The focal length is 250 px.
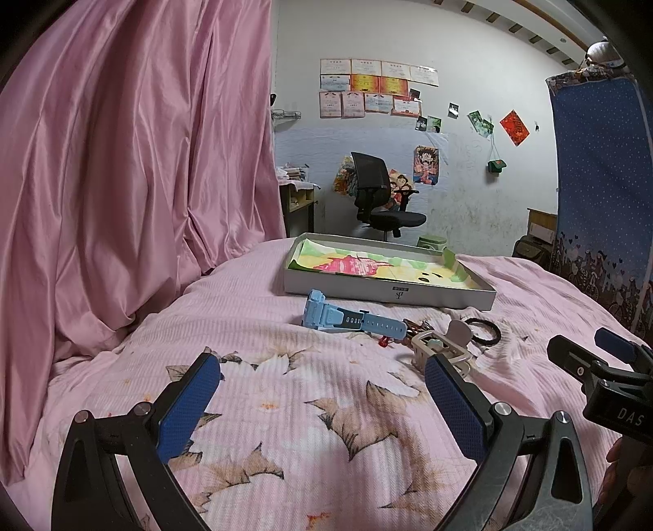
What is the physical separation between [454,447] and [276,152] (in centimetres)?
243.3

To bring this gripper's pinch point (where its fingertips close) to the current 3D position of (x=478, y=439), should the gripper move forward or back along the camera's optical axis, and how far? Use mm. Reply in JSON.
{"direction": "back", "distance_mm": 74}

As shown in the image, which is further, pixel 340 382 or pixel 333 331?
pixel 333 331

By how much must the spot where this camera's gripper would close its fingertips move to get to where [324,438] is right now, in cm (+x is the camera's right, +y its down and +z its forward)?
(0.1, 5.7, -0.1)

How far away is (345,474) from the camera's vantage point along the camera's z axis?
10.7 cm

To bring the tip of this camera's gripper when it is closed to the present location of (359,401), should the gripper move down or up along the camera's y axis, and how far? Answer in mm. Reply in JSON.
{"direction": "down", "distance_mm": 43}

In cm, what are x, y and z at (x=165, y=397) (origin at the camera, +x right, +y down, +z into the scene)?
(-5.6, 4.0, 7.0)

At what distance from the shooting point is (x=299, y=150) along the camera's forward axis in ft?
6.793

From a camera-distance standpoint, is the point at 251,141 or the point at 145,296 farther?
the point at 251,141

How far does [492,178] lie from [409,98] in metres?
1.135

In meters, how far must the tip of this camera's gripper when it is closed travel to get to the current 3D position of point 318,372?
0.059

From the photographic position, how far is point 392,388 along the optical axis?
0.159m

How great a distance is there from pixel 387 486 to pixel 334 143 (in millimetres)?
2373

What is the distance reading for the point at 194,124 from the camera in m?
0.771

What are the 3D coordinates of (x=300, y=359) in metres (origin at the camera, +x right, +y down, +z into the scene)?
(-0.018, 0.059, 0.192)

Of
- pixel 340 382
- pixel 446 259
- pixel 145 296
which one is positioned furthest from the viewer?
pixel 446 259

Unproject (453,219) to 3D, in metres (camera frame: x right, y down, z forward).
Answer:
(1.268, -0.628, 2.150)

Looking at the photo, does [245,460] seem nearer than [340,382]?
Yes

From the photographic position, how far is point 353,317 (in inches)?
9.91

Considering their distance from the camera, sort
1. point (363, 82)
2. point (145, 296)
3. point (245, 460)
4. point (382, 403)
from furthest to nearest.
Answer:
point (363, 82) > point (145, 296) > point (382, 403) > point (245, 460)

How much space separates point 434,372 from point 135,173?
1.717ft

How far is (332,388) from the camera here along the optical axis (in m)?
0.167

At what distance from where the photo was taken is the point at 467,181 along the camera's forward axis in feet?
6.546

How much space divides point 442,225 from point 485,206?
1.769 ft

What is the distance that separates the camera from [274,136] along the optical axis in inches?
80.02

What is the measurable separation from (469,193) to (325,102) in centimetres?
161.7

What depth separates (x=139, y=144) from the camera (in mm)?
344
